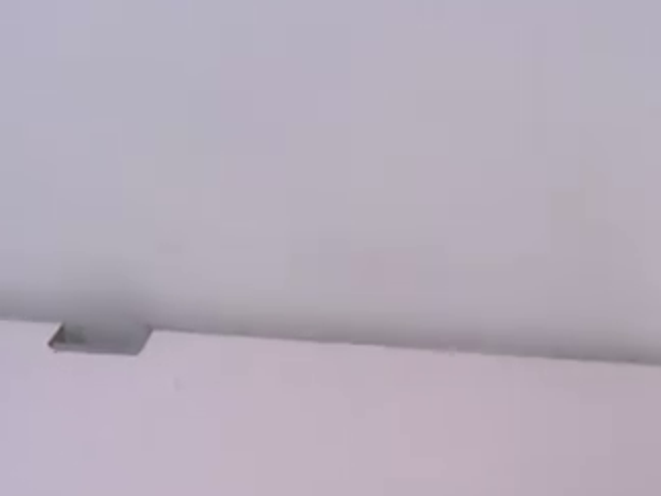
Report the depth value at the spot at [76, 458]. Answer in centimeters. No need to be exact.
49 centimeters
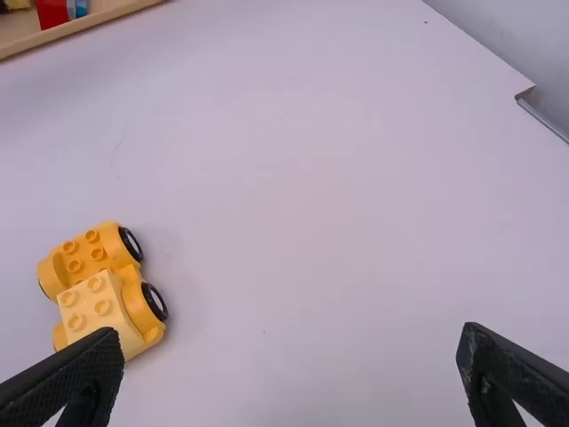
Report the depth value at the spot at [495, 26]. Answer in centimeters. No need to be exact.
34 centimeters
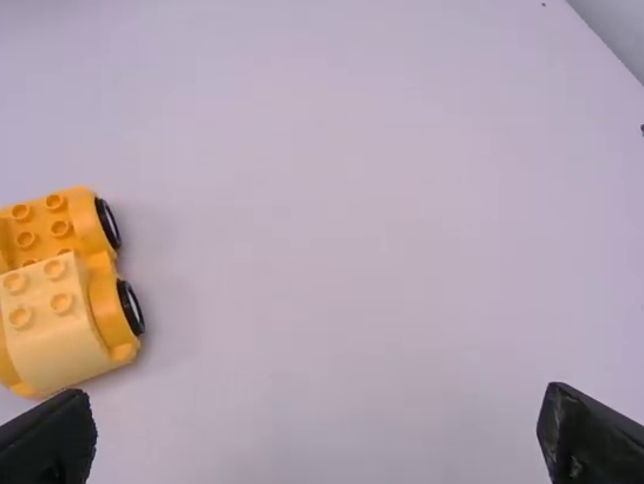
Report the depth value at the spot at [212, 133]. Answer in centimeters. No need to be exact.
28 centimeters
